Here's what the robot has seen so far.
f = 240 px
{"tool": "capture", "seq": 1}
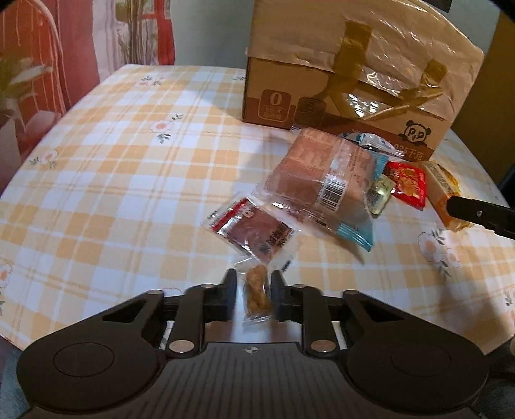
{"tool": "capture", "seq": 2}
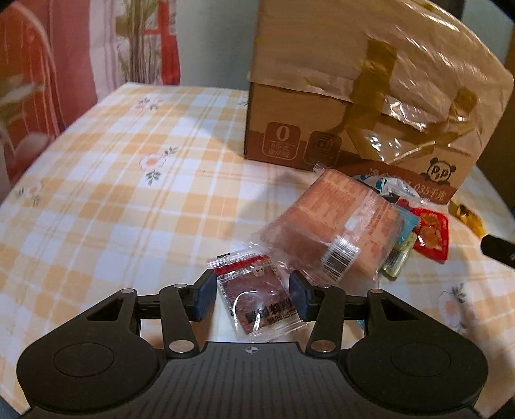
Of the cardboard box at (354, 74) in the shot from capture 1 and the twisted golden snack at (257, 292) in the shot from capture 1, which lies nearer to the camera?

twisted golden snack

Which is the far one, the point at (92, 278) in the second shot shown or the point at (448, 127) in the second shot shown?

point at (448, 127) in the second shot shown

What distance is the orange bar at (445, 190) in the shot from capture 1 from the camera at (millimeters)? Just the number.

227

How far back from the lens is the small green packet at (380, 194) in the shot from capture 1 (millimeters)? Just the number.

228

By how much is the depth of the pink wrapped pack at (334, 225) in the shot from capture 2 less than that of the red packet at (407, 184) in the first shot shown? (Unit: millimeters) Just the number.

90

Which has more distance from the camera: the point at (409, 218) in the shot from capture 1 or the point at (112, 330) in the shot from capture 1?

point at (409, 218) in the shot from capture 1

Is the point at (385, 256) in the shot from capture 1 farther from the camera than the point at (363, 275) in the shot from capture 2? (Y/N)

Y

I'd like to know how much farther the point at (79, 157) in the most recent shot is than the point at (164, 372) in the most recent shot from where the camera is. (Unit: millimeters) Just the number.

195

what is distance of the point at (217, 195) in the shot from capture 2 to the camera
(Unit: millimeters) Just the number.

223

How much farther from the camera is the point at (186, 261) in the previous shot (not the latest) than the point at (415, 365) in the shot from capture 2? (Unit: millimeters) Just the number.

130

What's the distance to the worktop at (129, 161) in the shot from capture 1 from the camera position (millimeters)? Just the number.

230

